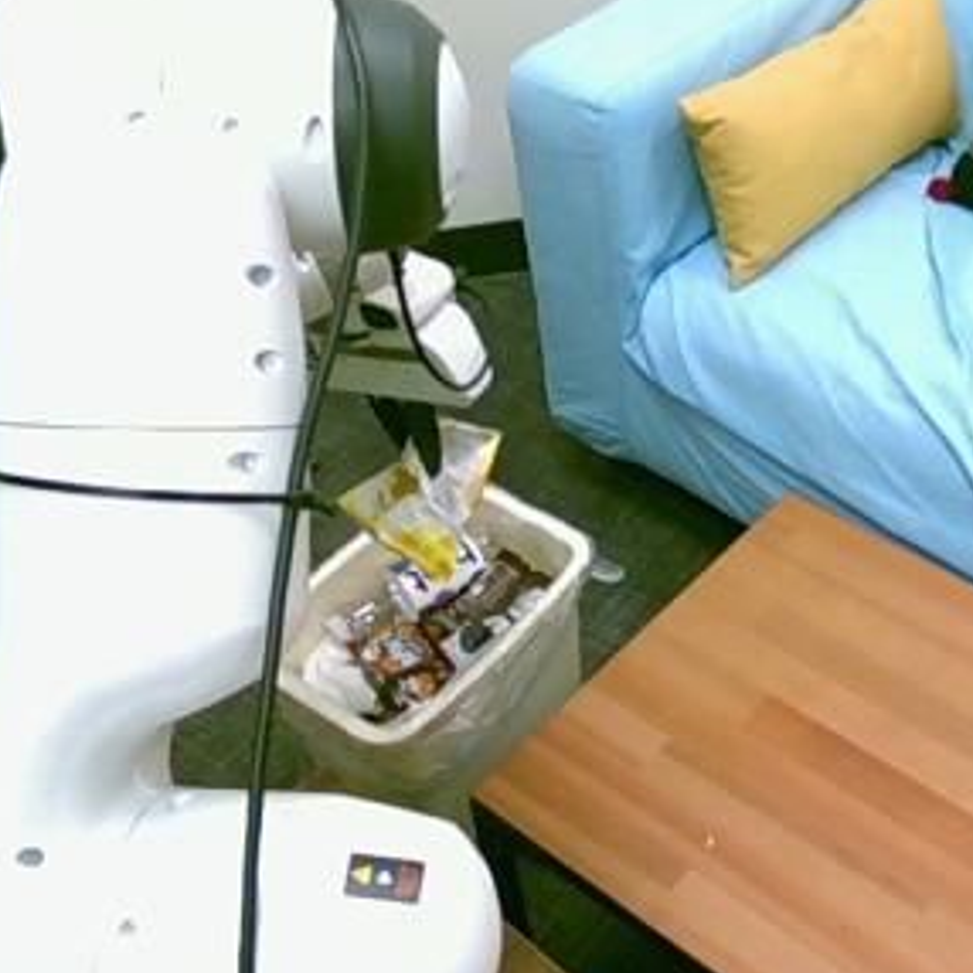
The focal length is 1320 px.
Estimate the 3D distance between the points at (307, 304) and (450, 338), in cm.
14.4
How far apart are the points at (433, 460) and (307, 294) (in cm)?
27.8
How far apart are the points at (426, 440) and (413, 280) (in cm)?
16.4
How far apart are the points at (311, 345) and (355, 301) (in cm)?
19.4
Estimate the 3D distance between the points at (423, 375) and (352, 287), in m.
0.148
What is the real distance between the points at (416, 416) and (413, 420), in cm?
0.4
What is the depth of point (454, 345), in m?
1.033
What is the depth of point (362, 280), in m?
0.916
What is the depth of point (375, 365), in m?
1.079
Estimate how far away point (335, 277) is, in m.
0.905
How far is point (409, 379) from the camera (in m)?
1.069
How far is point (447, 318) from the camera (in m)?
1.035
